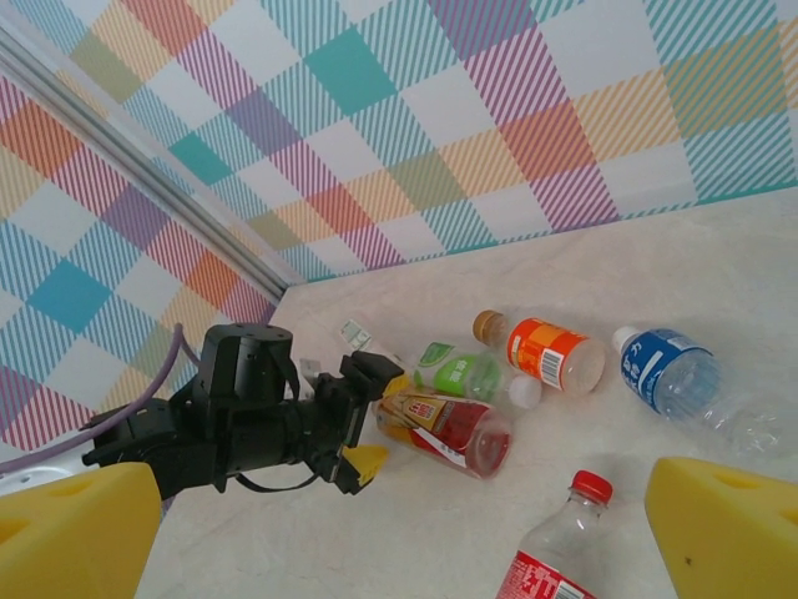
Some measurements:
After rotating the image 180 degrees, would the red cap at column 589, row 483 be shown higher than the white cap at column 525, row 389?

yes

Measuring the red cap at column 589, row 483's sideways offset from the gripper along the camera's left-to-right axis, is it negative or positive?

positive

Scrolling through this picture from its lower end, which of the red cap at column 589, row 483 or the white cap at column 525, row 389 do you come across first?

the red cap

